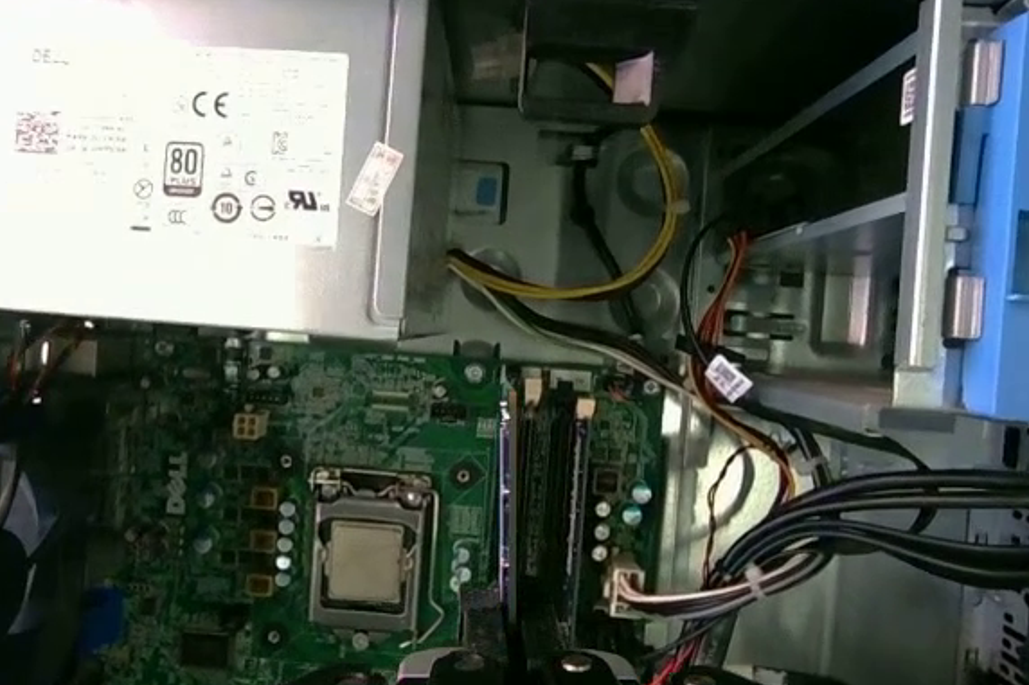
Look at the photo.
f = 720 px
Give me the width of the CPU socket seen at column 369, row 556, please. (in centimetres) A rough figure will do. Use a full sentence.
The estimated width of the CPU socket seen at column 369, row 556 is 5 cm.
